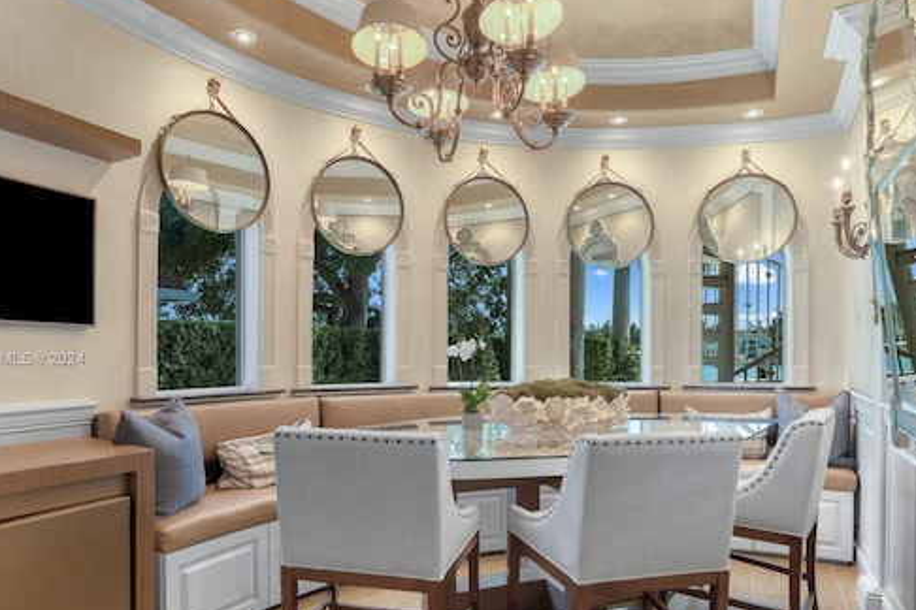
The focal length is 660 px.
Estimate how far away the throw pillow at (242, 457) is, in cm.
324.8
